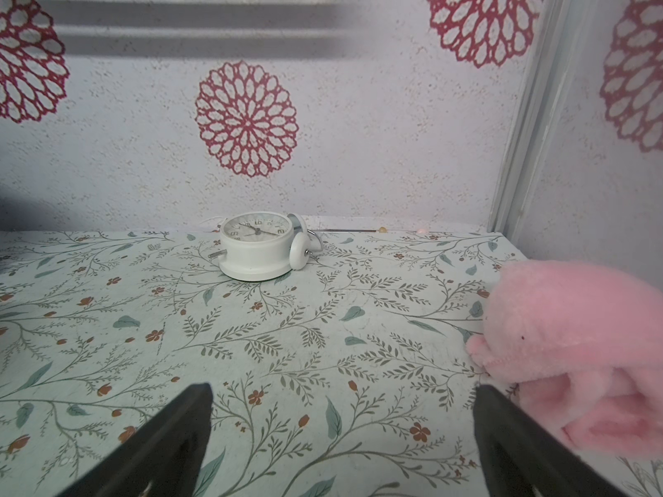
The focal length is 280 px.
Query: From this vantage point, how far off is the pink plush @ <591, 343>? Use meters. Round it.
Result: About 0.16 meters.
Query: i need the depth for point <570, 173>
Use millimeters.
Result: About 397 millimeters.
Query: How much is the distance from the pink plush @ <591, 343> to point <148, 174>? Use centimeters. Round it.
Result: About 62 centimeters.
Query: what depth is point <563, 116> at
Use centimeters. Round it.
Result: About 40 centimeters.
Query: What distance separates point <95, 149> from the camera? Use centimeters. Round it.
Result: About 49 centimeters.
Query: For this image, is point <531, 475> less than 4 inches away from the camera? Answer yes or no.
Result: Yes.
